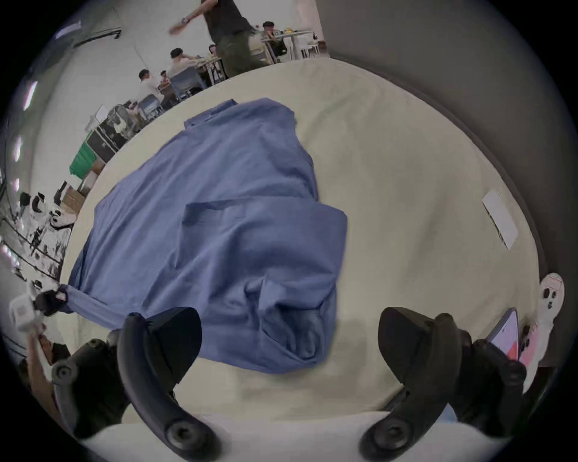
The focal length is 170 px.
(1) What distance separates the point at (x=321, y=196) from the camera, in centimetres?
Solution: ~19.8 centimetres.
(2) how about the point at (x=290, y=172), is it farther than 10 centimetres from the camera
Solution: Yes.
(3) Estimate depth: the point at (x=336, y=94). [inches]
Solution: ~11.7 inches.
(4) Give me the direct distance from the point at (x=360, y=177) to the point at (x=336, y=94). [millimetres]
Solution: ~269 millimetres.
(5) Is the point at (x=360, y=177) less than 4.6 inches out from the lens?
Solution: No.
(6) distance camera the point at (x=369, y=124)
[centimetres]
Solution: ~22.4 centimetres.
